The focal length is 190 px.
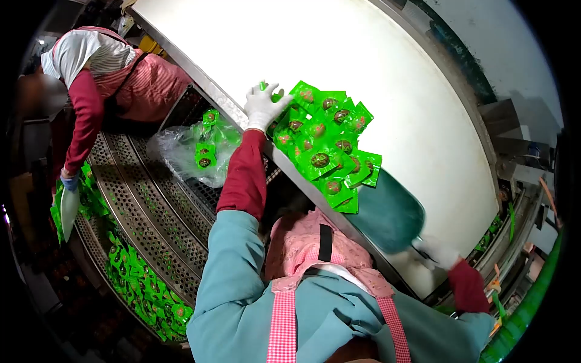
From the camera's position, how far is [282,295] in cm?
22.3

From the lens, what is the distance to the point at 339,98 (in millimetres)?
484

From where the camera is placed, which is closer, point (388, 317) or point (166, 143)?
point (388, 317)

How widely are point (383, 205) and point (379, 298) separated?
0.339 metres

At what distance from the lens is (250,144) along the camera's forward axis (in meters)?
0.416

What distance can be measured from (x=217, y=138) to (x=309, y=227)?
525 millimetres

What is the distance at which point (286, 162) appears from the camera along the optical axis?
1.627 feet

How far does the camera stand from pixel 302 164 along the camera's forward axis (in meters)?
0.508

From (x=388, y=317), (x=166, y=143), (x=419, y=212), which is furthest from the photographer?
(x=166, y=143)

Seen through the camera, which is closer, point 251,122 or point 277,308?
point 277,308

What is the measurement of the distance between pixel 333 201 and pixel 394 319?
14.54 inches

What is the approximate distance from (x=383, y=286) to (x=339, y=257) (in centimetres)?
16.3

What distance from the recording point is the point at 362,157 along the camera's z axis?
0.508m

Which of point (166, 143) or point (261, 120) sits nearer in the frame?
point (261, 120)

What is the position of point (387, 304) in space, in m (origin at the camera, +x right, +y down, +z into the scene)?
(0.141, 0.179, 0.182)

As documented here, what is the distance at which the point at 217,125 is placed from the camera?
2.387 feet

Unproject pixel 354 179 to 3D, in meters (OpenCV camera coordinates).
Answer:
(0.197, 0.011, 0.511)

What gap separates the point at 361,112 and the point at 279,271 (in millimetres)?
477

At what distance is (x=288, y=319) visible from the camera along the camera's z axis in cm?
17.6

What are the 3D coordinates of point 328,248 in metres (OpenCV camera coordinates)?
(0.100, 0.173, 0.410)

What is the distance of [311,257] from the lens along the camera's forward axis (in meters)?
0.405

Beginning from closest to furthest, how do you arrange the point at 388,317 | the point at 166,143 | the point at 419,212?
the point at 388,317, the point at 419,212, the point at 166,143

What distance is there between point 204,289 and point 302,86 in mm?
526
